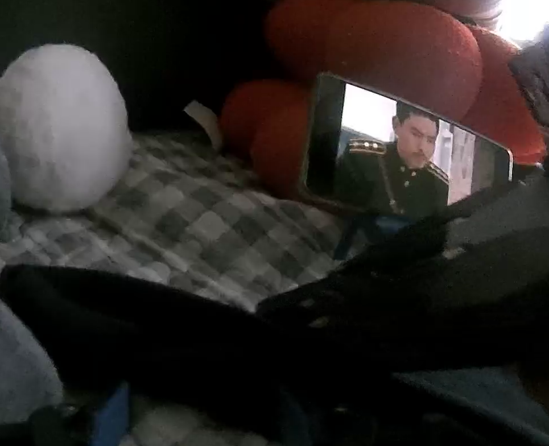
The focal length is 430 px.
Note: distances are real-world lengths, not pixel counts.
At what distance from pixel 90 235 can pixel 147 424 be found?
13.7cm

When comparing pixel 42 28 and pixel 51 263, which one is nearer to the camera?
pixel 51 263

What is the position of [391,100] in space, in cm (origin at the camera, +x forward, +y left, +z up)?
(25.5, -7.5, 7.8)

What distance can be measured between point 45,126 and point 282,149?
204mm

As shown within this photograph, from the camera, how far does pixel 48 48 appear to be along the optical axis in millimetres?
215

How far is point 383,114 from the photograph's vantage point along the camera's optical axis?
0.253 metres

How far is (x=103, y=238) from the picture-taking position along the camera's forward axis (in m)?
0.238

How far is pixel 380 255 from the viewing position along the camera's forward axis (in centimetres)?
18.7

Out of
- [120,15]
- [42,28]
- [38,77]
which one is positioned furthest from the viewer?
[120,15]

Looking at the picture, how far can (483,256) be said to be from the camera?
126mm

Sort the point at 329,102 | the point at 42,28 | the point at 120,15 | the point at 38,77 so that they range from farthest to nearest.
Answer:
the point at 120,15 → the point at 42,28 → the point at 329,102 → the point at 38,77

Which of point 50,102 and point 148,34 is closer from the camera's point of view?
point 50,102

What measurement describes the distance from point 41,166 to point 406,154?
215 mm

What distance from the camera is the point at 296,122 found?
360mm

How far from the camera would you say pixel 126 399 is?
12.0 cm

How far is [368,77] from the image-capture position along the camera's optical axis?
335 millimetres

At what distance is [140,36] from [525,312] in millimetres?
414

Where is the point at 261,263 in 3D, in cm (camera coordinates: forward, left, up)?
(25.6, 0.8, -2.4)

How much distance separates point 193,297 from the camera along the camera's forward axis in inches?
6.32

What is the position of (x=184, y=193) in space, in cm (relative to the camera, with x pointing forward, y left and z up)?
(27.3, 5.8, 2.0)

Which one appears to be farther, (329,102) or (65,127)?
(329,102)

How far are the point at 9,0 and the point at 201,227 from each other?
0.273 meters

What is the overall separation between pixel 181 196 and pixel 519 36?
2116mm
